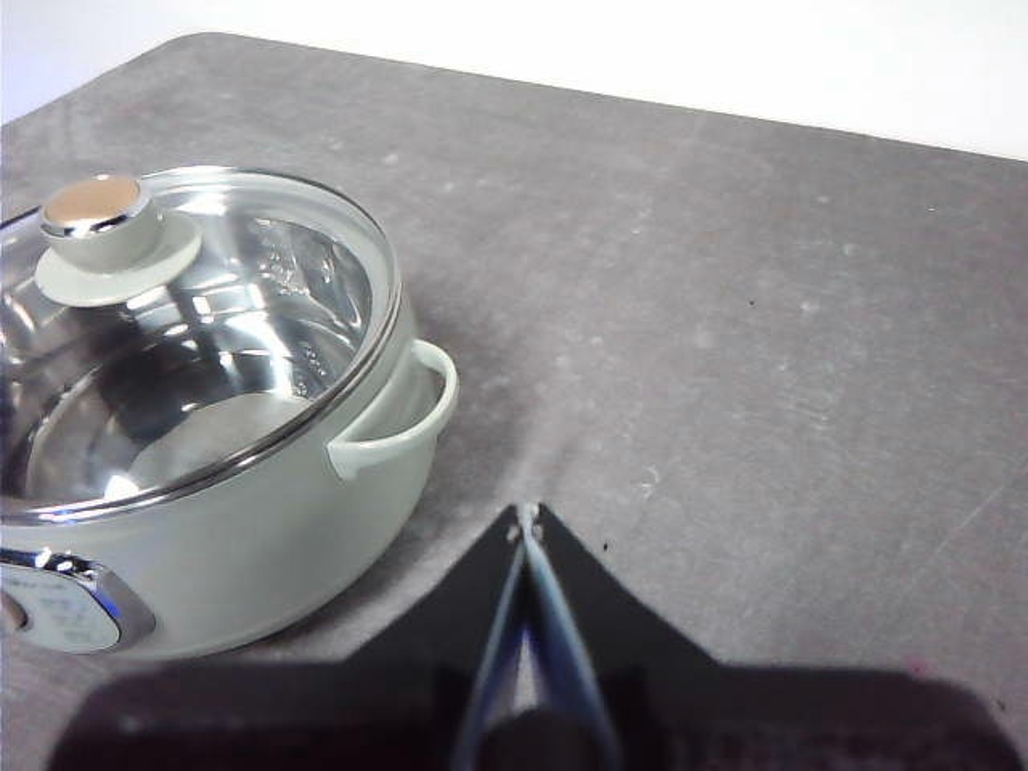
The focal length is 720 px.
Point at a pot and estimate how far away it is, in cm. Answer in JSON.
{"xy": [243, 514], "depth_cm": 29.2}
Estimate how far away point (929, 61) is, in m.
0.632
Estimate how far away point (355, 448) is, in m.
0.302
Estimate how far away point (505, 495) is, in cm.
42.3
